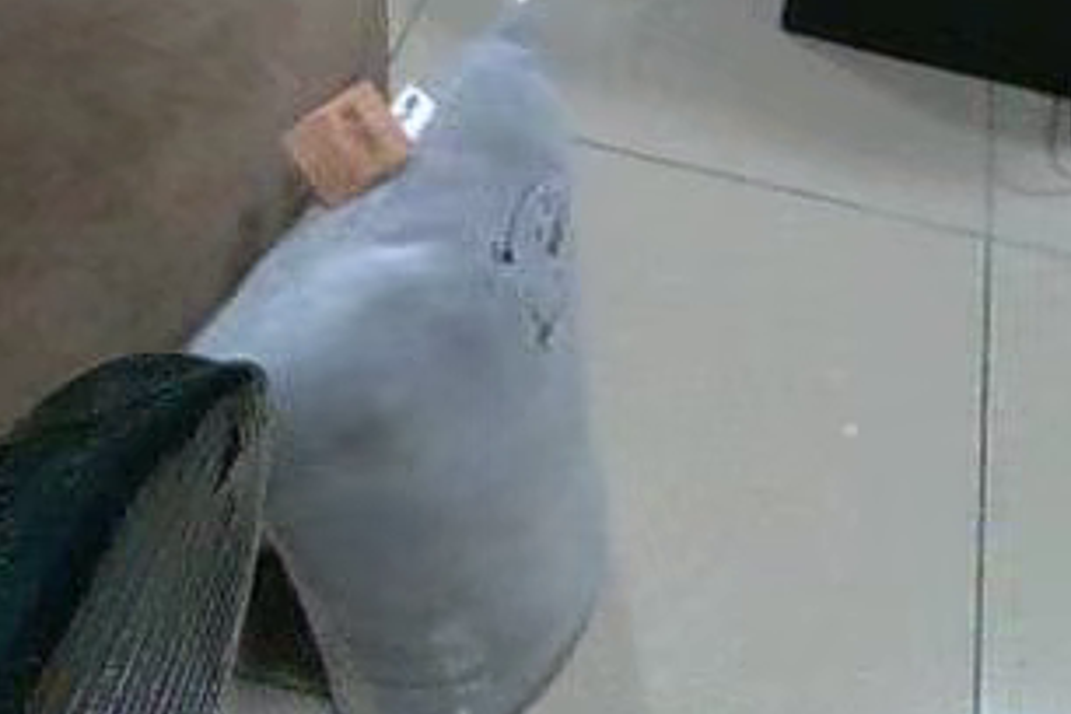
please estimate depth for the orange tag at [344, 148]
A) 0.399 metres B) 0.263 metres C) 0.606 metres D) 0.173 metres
C
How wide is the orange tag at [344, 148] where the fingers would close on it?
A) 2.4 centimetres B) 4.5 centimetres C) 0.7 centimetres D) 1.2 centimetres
B
